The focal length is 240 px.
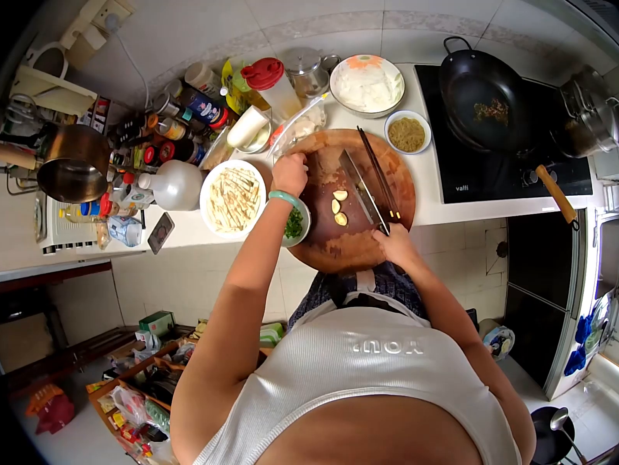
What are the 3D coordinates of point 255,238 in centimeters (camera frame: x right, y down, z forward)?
(-9.4, 1.0, 41.3)

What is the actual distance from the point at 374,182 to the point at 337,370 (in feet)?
1.506

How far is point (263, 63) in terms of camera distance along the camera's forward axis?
0.428 meters

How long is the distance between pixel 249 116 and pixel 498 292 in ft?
5.887

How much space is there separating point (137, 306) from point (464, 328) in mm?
2666

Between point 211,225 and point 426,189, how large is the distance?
61.4cm

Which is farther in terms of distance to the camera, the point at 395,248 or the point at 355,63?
the point at 355,63

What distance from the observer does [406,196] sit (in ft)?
1.797

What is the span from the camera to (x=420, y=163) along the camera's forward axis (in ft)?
1.939

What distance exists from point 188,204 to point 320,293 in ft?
1.473

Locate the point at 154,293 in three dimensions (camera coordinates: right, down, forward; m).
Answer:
(-1.458, 0.564, 1.835)

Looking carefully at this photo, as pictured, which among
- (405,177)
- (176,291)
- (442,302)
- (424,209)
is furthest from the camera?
(176,291)

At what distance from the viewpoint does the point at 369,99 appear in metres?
0.581

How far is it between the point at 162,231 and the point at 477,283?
5.942 feet

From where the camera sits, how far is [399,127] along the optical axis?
1.804 ft

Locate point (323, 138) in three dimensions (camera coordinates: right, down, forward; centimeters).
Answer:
(3.3, -24.2, 58.5)

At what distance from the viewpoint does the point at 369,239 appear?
1.880ft

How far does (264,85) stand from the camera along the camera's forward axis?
1.487 feet

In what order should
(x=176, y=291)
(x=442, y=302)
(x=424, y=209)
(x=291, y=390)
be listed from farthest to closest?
1. (x=176, y=291)
2. (x=424, y=209)
3. (x=442, y=302)
4. (x=291, y=390)

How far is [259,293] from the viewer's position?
0.386 metres

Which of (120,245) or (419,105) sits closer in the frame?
(419,105)

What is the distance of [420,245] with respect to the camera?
4.539ft

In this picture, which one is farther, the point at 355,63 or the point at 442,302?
the point at 355,63
